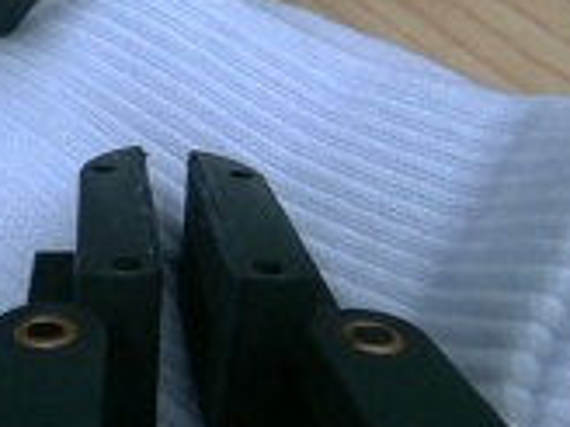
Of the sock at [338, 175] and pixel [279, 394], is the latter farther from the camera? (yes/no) No.
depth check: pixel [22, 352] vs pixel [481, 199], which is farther I think pixel [481, 199].
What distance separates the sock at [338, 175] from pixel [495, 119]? That's roughly 2.7 cm.
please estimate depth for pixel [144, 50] 12.0 cm.
